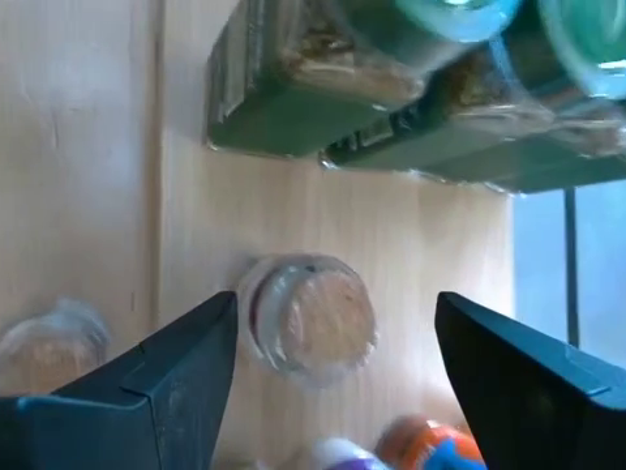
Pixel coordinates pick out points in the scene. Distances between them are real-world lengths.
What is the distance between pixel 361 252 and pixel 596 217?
77.39 inches

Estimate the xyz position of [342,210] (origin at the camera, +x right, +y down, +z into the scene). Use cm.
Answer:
(1.3, -1.1, 19.1)

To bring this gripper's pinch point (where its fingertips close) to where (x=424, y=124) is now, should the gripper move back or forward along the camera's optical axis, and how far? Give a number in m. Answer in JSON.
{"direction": "forward", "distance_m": 0.021}

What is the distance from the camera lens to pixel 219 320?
0.283ft

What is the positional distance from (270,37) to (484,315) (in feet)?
0.269

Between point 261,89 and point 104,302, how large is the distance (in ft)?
0.414

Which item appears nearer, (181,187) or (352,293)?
(352,293)

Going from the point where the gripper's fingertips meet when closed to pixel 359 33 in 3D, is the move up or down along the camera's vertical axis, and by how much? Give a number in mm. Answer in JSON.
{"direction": "up", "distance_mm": 60}

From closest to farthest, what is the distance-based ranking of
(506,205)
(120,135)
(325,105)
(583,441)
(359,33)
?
(583,441)
(359,33)
(325,105)
(120,135)
(506,205)

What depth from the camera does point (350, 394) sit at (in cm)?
18.8

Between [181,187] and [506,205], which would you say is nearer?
[181,187]

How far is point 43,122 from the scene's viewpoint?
17.6 centimetres

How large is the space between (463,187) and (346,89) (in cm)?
14.1

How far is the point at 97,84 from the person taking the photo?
18.6 centimetres

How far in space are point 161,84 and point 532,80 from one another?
12.7cm

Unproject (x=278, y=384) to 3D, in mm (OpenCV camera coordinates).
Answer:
(-14, 61, 172)

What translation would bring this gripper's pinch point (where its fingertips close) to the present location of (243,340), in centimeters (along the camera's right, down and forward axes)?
(-3.3, 2.1, 4.8)

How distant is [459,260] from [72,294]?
0.613 feet

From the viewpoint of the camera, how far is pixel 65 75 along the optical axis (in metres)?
0.180

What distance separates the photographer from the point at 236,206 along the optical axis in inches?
6.64

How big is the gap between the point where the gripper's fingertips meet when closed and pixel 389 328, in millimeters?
99

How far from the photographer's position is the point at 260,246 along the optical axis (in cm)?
17.2

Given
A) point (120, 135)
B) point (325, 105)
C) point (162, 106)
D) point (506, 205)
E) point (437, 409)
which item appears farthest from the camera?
point (506, 205)

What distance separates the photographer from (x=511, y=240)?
0.243 m

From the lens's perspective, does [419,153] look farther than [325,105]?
Yes

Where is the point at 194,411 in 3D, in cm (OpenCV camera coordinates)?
(-2.1, 3.2, 7.4)

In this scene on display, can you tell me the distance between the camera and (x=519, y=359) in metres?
0.072
